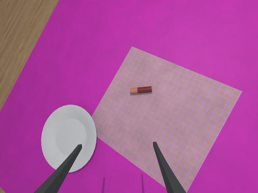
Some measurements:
the surface at (21, 35) camera range:
182.1 cm
the surface at (26, 88) distance to camera:
56.0 cm
the battery at (141, 90) to the surface at (21, 35) straight line:
219.4 cm
the plate at (67, 136) depth value:
46.1 cm
